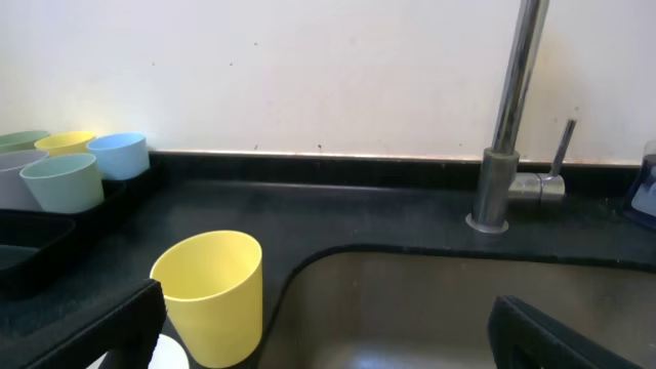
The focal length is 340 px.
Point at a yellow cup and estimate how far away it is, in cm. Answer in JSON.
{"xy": [206, 271], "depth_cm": 27.8}
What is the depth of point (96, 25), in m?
0.476
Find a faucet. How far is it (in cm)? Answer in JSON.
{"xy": [506, 185], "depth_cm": 38.2}
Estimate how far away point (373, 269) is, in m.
0.400
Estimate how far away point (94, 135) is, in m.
0.523
